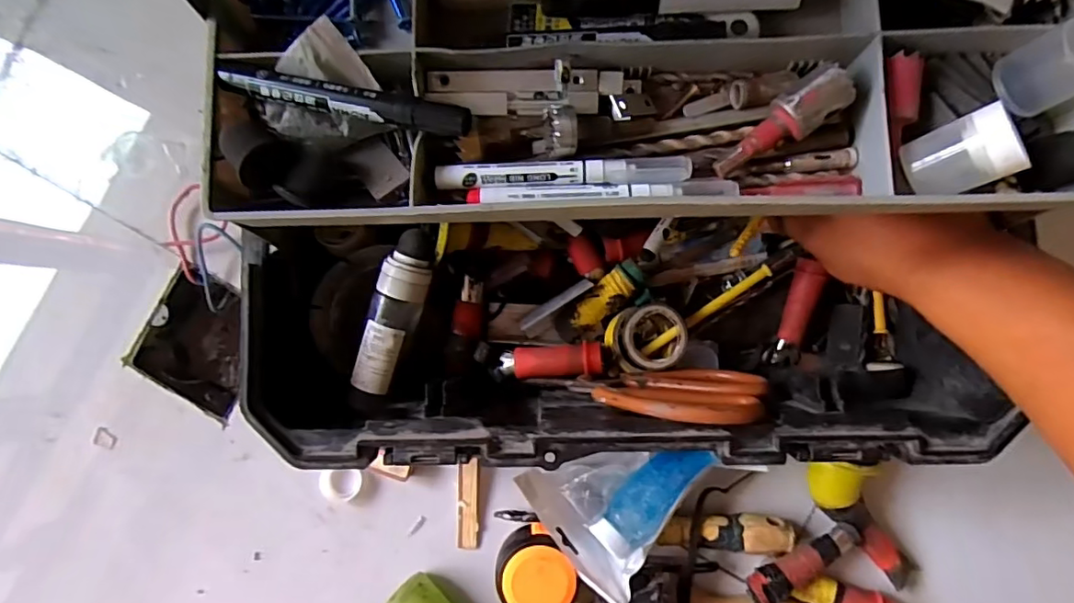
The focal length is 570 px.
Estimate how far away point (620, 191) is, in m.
0.273
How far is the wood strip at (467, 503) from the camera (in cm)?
46.5
